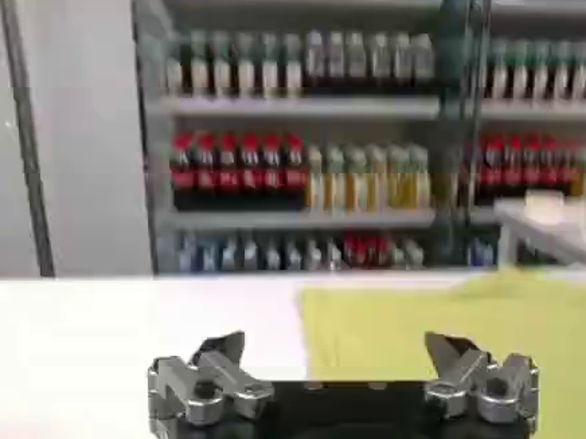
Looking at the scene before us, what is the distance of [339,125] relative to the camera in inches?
68.17

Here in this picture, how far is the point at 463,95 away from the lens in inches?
52.10

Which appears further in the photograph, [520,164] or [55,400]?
[520,164]

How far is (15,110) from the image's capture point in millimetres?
1921

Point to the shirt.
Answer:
(526, 349)

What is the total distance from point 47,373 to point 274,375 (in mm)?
248

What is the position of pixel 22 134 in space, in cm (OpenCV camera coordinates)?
(-114.7, -35.8, 192.9)

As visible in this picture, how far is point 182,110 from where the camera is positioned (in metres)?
1.400

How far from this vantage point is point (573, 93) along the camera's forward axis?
150.8 cm

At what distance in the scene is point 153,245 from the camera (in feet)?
4.468

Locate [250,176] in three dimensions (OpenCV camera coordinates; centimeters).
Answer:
(-13.4, -13.8, 144.4)

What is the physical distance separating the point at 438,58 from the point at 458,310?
3.520ft

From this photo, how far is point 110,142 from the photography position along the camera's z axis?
196.2cm

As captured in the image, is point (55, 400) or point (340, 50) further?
point (340, 50)

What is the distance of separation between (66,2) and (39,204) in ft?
2.797

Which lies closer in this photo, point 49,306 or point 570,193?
point 49,306

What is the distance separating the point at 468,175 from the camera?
1383 mm

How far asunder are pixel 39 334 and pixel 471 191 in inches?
48.97
